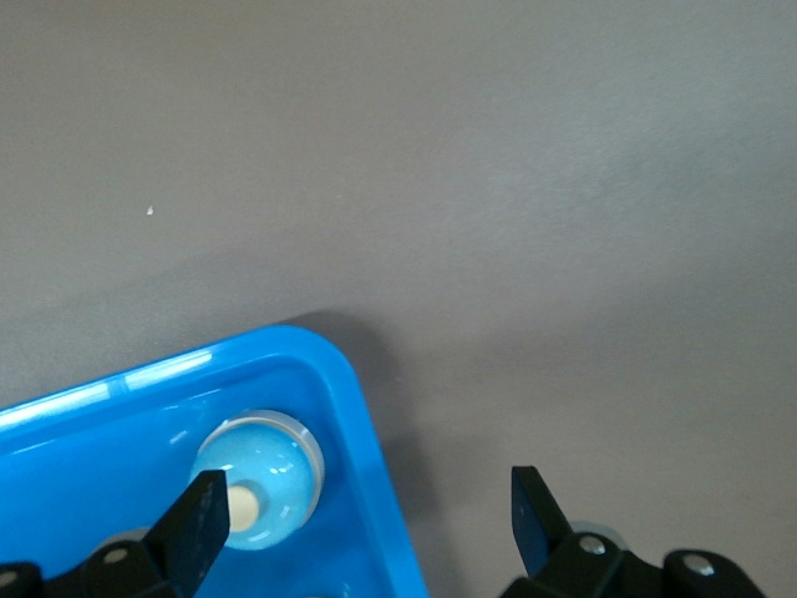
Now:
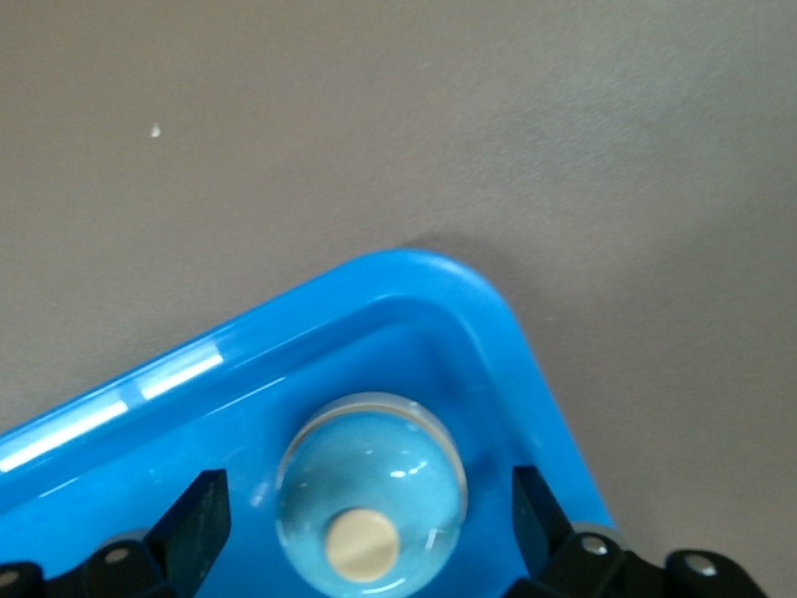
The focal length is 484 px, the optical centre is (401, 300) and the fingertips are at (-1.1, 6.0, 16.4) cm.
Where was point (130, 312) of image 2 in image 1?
[112, 330]
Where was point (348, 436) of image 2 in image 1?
[248, 439]
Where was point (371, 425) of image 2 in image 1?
[263, 434]
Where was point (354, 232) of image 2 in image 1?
[275, 300]
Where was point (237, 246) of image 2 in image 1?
[196, 296]
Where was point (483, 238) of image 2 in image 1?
[362, 318]
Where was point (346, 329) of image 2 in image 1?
[258, 367]
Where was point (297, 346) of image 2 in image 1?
[228, 373]
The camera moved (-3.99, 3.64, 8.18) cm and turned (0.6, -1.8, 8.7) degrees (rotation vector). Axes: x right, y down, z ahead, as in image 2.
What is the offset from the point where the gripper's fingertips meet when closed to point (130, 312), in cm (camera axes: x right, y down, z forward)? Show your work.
Same point in image 1: (112, 330)
Lens distortion: small
With the camera's turn undone = (112, 330) rotated by (-0.6, 1.8, -8.7) degrees = (140, 376)
Parallax in y = 376 - 312 = 64 px
Pixels from centre = 376 - 300 = 76 px
Depth = (focal length * move down - pixels from centre * move ahead) / parallax = (484 * 3.64 - 76 * 8.18) / 64 = (1761.76 - 621.68) / 64 = 1140.08 / 64 = 17.8 cm
Right of the camera = (x - centre x) * depth / focal length = (130 - 401) * 17.8 / 484 = -10.0 cm
Down from the camera = (y - centre y) * depth / focal length = (312 - 300) * 17.8 / 484 = 0.4 cm
From the fingertips = (right, down, depth) - fingertips = (-10.0, 0.4, 17.8) - (-1.1, 6.0, 16.4) = (-8.9, -5.6, 1.4) cm
Between the fingers? no
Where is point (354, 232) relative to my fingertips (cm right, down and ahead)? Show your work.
Same point in image 1: (275, 300)
Lens distortion: small
With the camera's turn undone = (275, 300) rotated by (-0.6, 1.8, -8.7) degrees = (293, 323)
Parallax in y = 323 - 232 = 91 px
Pixels from centre = 323 - 300 = 23 px
Depth = (focal length * move down - pixels from centre * move ahead) / parallax = (484 * 3.64 - 23 * 8.18) / 91 = (1761.76 - 188.14) / 91 = 1573.62 / 91 = 17.3 cm
Right of the camera = (x - centre x) * depth / focal length = (354 - 401) * 17.3 / 484 = -1.7 cm
Down from the camera = (y - centre y) * depth / focal length = (232 - 300) * 17.3 / 484 = -2.4 cm
From the fingertips = (right, down, depth) - fingertips = (-1.7, -2.4, 17.3) - (-1.1, 6.0, 16.4) = (-0.6, -8.4, 0.9) cm
Between the fingers? no
